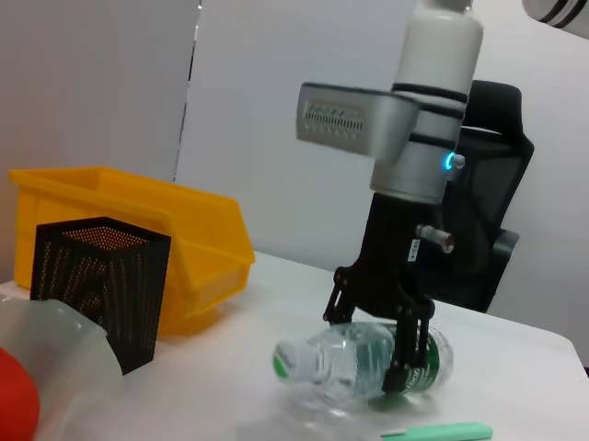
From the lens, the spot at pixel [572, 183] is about 228.9 cm away.
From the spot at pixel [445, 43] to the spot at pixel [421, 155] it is 7.5 cm.
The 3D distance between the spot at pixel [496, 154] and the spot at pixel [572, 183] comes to 37.2 cm.
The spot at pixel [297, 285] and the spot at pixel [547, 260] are 192.7 cm apart.
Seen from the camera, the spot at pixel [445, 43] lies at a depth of 37.7 cm.
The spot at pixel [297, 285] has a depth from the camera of 75.9 cm.
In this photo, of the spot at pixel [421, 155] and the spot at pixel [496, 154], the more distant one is the spot at pixel [496, 154].
